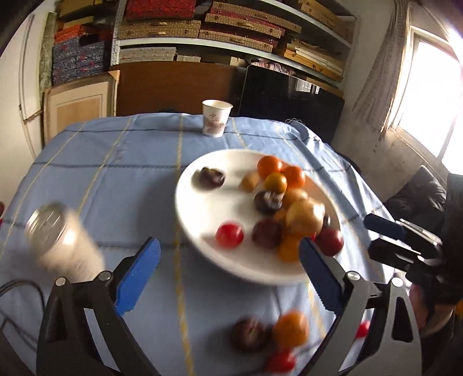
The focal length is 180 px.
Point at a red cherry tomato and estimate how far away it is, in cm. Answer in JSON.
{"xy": [230, 234], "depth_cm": 19.4}
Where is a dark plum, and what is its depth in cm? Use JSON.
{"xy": [266, 232], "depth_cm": 20.0}
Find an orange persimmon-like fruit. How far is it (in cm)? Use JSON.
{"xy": [290, 330], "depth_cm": 12.0}
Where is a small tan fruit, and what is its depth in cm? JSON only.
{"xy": [250, 180], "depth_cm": 29.8}
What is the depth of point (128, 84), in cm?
88.5
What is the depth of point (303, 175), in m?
0.30
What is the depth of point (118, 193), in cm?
24.2
